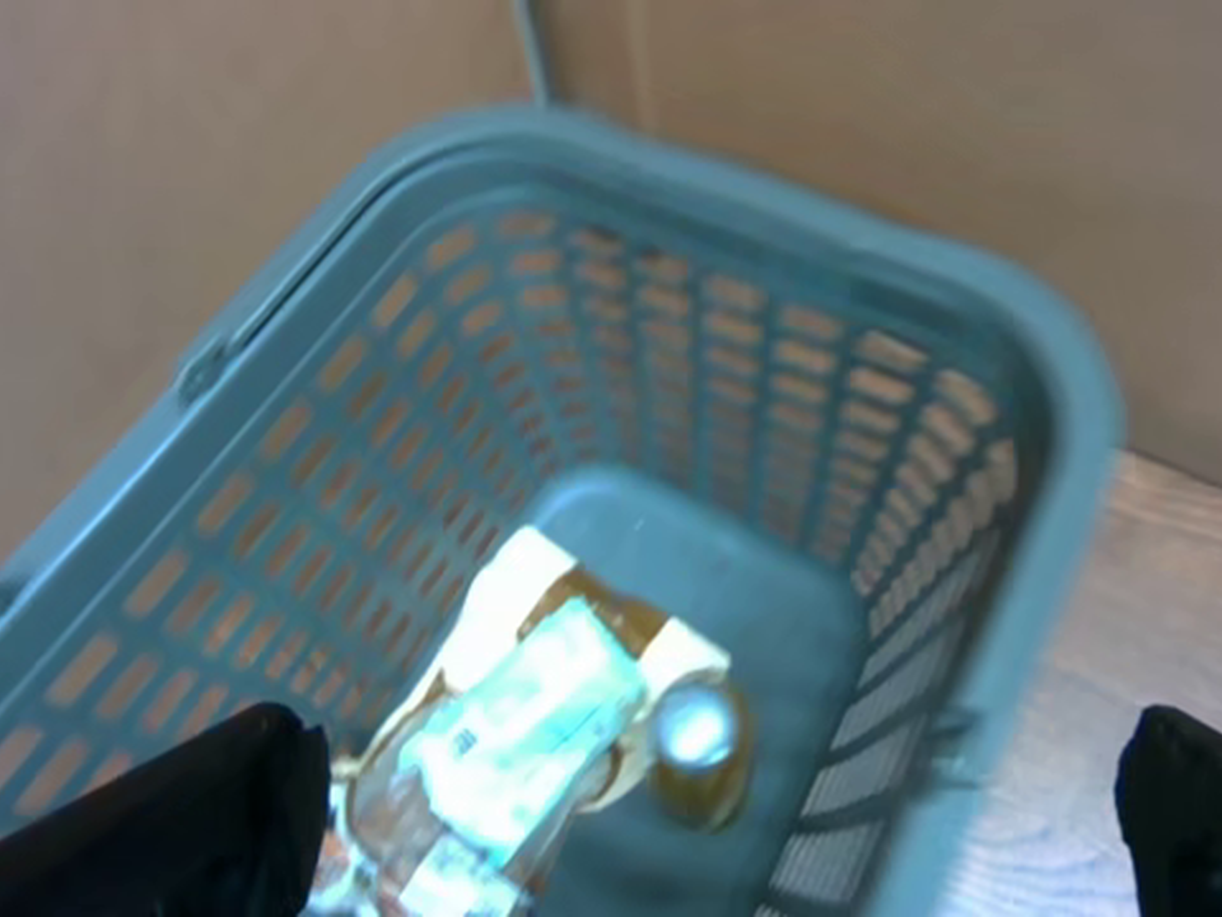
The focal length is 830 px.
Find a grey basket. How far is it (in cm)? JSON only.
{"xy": [576, 334], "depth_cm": 43.0}
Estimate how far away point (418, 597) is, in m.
0.456
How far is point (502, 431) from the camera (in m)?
0.465
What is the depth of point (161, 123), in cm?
41.4
